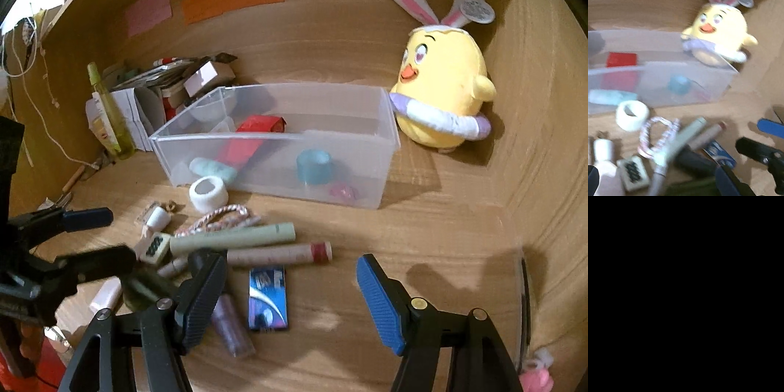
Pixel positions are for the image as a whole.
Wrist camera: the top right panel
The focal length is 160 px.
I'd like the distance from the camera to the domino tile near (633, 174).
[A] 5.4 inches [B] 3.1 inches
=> A
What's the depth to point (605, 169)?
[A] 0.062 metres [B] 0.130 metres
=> B
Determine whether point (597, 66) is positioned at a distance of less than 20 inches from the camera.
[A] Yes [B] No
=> A
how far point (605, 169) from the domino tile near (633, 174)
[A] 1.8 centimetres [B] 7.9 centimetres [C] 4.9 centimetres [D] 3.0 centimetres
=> D
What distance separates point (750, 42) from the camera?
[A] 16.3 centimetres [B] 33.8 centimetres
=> B
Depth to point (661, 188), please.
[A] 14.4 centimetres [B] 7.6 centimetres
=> A
